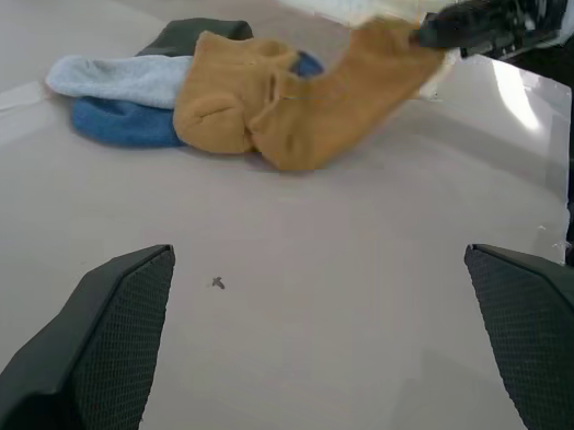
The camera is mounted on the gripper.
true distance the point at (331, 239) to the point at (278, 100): 114 mm
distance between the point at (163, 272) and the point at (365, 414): 133 mm
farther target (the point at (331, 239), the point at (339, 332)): The point at (331, 239)
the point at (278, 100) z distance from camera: 315 mm
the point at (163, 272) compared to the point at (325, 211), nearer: The point at (163, 272)
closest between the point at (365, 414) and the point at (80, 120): The point at (365, 414)
